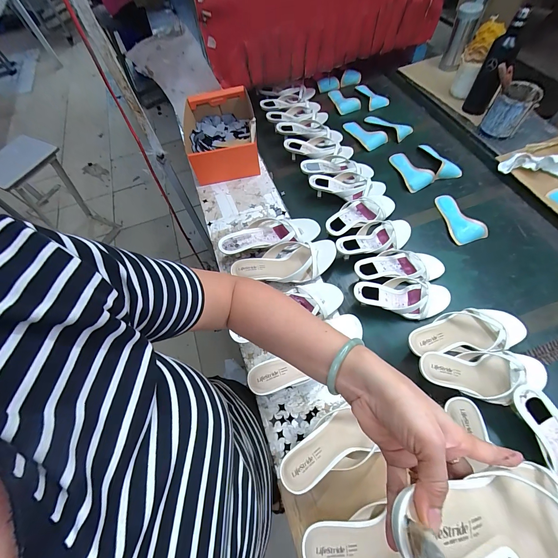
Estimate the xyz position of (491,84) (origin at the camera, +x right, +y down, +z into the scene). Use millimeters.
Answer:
(697, -640, 897)

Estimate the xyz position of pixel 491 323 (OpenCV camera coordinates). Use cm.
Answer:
(43.8, 9.2, 56.4)

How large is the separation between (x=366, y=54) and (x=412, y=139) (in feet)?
1.692

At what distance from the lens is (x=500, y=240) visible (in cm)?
72.1

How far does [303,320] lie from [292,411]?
31.4cm

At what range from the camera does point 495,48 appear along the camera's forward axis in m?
0.848

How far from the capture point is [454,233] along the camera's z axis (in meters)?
0.724

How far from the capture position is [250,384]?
49.7cm

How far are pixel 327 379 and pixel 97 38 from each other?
0.950 metres

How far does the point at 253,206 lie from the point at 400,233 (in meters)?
0.411

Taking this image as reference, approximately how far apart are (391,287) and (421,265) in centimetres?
10.6

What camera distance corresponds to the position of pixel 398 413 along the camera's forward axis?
8.35 inches

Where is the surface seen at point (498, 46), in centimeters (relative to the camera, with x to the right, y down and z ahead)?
(67.8, -71.9, 84.3)

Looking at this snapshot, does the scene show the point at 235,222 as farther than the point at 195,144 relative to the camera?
No

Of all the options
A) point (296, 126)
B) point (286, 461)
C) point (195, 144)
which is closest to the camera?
point (286, 461)

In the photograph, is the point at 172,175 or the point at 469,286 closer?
the point at 469,286

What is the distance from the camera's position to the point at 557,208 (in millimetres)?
728

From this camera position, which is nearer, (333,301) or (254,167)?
(333,301)

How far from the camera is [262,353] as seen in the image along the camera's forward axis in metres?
0.587

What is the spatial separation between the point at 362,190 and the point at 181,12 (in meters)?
1.080

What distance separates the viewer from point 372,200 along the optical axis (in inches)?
30.40

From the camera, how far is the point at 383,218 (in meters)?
0.746

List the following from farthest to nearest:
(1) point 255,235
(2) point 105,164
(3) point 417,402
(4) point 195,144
1. (2) point 105,164
2. (4) point 195,144
3. (1) point 255,235
4. (3) point 417,402
